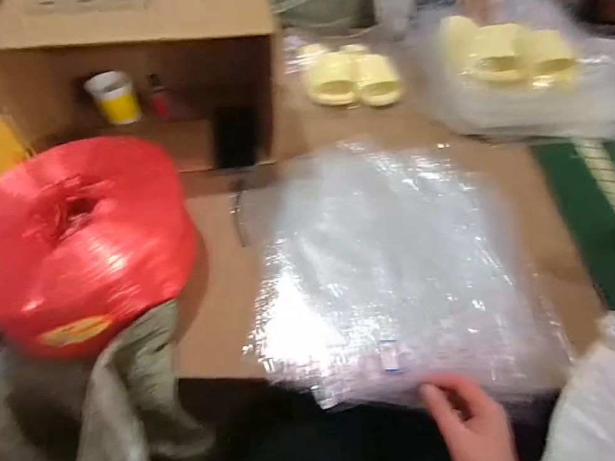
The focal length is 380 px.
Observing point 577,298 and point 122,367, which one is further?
point 577,298

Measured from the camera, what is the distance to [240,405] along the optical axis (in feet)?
1.90

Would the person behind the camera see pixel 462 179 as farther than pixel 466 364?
Yes

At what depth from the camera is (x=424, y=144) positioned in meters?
0.76

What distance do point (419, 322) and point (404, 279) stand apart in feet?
0.22

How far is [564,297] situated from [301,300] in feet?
1.28

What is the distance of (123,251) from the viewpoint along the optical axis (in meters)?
0.47

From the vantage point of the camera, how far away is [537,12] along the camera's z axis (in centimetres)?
113.1

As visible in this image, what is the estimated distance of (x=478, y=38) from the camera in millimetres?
853

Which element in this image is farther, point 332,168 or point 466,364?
point 332,168

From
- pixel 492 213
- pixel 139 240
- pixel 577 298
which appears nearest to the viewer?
pixel 139 240

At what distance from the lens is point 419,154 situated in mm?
729

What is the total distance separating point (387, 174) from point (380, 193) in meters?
0.05

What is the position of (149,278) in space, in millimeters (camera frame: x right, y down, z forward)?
(-208, 63, 494)

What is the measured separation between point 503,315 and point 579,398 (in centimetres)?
12.0

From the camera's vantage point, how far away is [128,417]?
1.381 ft

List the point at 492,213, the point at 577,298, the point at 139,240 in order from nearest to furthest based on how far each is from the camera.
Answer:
1. the point at 139,240
2. the point at 577,298
3. the point at 492,213

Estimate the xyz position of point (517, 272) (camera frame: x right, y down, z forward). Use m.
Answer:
(0.309, 0.061, 0.562)

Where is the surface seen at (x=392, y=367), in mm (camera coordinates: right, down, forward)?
(105, 169, 471)

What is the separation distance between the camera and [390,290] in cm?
53.9

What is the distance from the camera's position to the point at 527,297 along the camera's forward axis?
541 millimetres

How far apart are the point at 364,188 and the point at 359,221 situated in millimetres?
72

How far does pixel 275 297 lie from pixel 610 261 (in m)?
0.56
